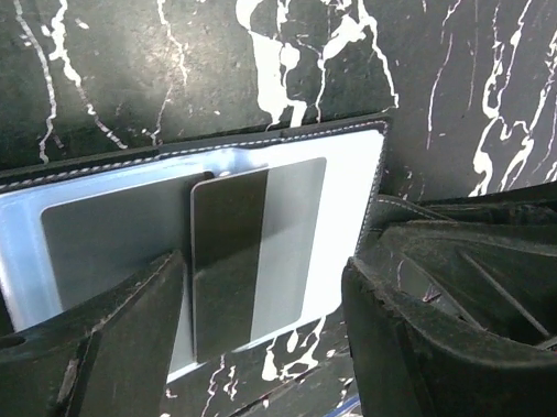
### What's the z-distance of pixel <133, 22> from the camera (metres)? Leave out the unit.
0.111

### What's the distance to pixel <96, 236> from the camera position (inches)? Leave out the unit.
5.0

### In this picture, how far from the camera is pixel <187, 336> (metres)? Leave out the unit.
0.170

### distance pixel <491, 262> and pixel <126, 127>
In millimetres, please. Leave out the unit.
157

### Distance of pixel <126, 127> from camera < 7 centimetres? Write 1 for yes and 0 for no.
0

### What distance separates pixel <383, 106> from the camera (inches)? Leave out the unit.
7.2

